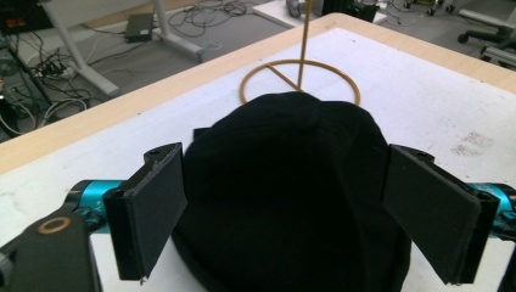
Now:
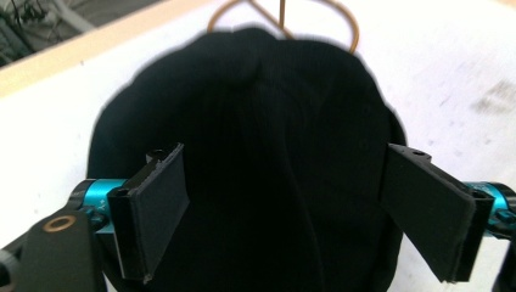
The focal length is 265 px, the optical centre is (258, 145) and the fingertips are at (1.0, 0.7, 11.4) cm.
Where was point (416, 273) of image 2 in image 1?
[425, 275]
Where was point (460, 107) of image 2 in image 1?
[443, 151]
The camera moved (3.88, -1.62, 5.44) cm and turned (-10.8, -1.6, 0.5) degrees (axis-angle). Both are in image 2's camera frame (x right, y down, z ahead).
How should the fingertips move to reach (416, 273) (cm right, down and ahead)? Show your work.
Same point in image 1: (425, 275)
Lens distortion: small
Without the rotation = (425, 275) rotated by (10.8, 1.6, -0.5) degrees = (424, 218)
Disparity in y = 218 − 273 = -55 px
Pixels from centre = 218 − 145 = 73 px
Depth = (focal length × move down − pixels from centre × move ahead) ÷ disparity = (265 × (-1.62) − 73 × 5.44) ÷ (-55) = (-429.3 − 397.12) ÷ (-55) = -826.42 ÷ (-55) = 15.0 cm
Right of the camera ≈ 9.1 cm
Down from the camera ≈ 7.3 cm
From the fingertips = (right, down, depth) − fingertips = (9.1, 7.3, 15.0) − (1.0, 0.7, 11.4) = (8.1, 6.6, 3.6) cm
Would closing now pinch that exact spot? no
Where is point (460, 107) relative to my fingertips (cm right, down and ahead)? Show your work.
Same point in image 1: (443, 151)
Lens distortion: small
Without the rotation = (443, 151) rotated by (10.8, 1.6, -0.5) degrees = (457, 99)
Disparity in y = 99 − 107 = -8 px, too small to triangulate
Depth by eye ≈ 21.8 cm
Right of the camera ≈ 16.8 cm
Down from the camera ≈ -3.2 cm
From the fingertips = (right, down, depth) − fingertips = (16.8, -3.2, 21.8) − (1.0, 0.7, 11.4) = (15.8, -3.9, 10.4) cm
Would closing now pinch that exact spot? no
